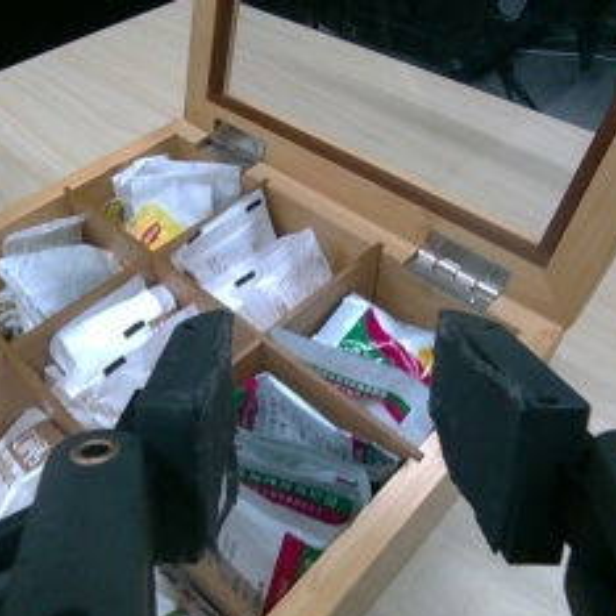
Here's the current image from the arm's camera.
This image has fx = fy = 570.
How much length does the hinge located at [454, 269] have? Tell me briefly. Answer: Approximately 37 millimeters.
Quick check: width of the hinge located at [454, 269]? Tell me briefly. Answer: Around 19 millimeters, I'd say.
